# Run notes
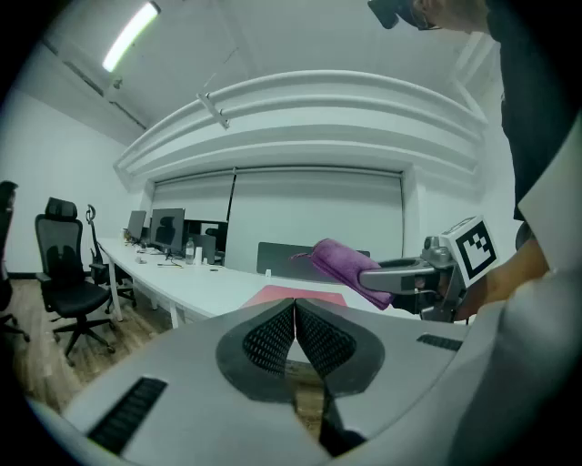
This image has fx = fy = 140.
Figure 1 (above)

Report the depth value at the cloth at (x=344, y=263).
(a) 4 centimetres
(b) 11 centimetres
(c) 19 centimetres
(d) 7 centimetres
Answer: (c) 19 centimetres
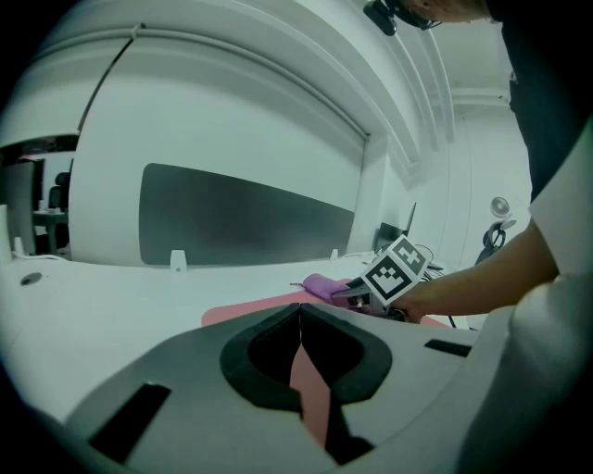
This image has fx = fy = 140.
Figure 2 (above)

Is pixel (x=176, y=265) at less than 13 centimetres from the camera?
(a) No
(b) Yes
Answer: (a) No
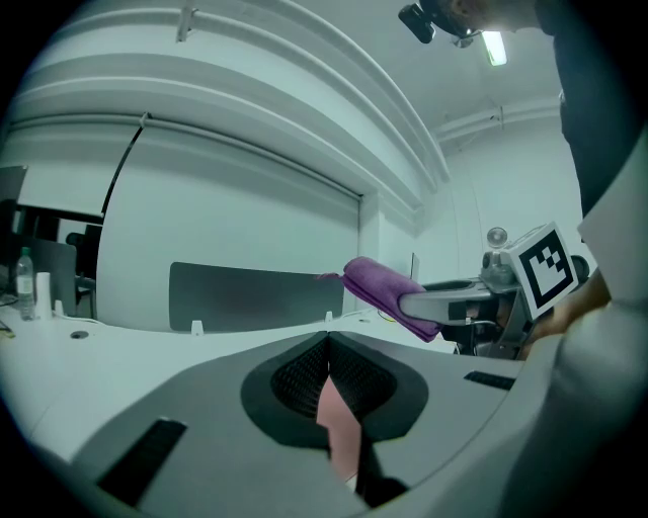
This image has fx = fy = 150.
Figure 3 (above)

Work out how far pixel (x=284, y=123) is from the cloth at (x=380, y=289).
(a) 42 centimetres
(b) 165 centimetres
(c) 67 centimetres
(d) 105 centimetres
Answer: (d) 105 centimetres
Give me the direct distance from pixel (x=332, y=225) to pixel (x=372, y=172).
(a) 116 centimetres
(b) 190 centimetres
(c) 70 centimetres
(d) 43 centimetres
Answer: (c) 70 centimetres
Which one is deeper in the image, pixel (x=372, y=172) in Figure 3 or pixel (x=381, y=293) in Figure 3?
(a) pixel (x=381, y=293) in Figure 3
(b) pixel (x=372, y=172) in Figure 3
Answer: (b) pixel (x=372, y=172) in Figure 3
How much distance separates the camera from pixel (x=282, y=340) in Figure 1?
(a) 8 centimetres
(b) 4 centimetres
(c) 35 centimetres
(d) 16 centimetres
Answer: (a) 8 centimetres
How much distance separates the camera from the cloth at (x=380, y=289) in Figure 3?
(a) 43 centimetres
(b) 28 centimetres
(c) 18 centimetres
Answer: (c) 18 centimetres
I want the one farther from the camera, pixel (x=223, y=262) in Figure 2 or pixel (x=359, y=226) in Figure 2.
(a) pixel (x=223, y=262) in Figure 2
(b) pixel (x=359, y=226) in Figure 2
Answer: (b) pixel (x=359, y=226) in Figure 2
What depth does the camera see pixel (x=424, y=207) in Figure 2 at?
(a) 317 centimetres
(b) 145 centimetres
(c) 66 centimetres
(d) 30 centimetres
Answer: (b) 145 centimetres
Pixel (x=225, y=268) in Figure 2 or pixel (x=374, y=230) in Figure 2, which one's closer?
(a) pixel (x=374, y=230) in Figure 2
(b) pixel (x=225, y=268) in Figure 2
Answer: (b) pixel (x=225, y=268) in Figure 2
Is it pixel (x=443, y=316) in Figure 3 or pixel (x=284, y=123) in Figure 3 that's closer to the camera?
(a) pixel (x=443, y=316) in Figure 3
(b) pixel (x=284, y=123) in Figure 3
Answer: (a) pixel (x=443, y=316) in Figure 3
